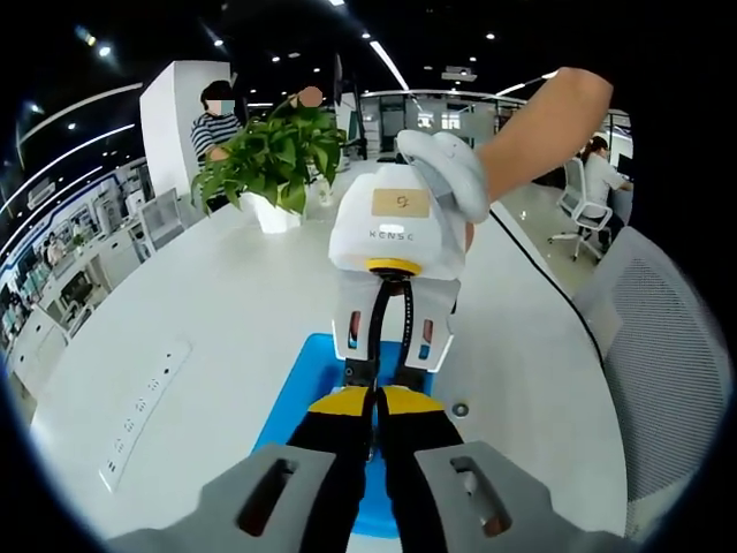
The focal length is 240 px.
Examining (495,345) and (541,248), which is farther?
(541,248)

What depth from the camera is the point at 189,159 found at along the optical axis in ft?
6.424

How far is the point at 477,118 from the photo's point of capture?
168.65 inches

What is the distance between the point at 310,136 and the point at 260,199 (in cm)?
20.1

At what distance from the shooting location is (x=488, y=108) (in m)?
4.081

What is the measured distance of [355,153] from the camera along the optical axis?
5.595 ft

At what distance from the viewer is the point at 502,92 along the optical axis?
3.744 metres

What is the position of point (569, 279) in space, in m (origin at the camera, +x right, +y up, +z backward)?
(1.554, -0.018, -1.461)

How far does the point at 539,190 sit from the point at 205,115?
4.795m

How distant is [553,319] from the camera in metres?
0.274

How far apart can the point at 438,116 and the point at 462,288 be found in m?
5.715

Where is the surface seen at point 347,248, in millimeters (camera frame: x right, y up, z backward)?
(-12, 13, -109)

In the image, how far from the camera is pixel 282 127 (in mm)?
452

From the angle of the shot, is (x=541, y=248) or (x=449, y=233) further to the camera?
(x=541, y=248)

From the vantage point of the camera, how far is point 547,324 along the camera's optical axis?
0.270 meters

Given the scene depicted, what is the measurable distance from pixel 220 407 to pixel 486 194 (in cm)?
31.6

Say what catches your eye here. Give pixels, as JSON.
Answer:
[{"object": "mesh chair", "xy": [662, 347]}]

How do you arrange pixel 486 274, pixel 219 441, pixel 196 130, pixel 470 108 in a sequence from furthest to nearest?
pixel 470 108
pixel 196 130
pixel 486 274
pixel 219 441
